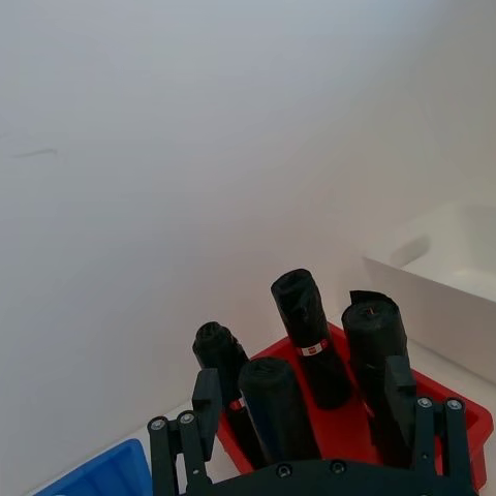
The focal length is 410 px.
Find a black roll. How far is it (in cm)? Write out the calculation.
Location: (297, 295)
Edge pixels: (294, 346), (328, 333)
Span in pixels = √((328 - 294)² + (346 - 333)²) = 36 px
True span ≈ 3.7 cm
Distance = focal length × true span / span in pixels = 410 × 3.7 / 36 = 42.1 cm
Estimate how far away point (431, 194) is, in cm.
69.0
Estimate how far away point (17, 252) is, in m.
0.42
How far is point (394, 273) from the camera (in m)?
0.48
